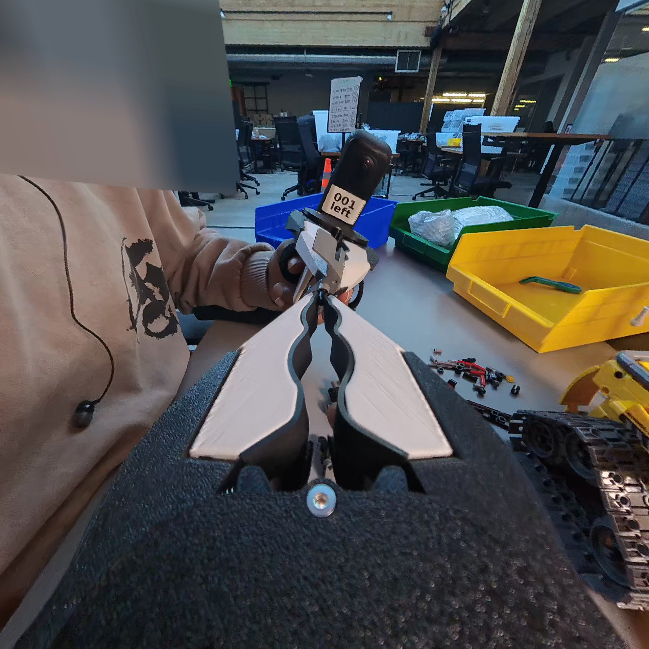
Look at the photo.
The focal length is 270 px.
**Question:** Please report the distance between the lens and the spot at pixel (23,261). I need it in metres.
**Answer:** 0.182 metres

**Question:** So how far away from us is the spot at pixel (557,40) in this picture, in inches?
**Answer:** 185.2 inches

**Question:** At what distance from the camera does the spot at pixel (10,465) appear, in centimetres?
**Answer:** 16.5 centimetres

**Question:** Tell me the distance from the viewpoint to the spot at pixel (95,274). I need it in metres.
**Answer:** 0.233 metres

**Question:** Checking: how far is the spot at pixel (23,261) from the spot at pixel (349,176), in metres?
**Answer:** 0.262 metres

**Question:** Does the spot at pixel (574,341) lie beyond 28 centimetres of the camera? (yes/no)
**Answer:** yes

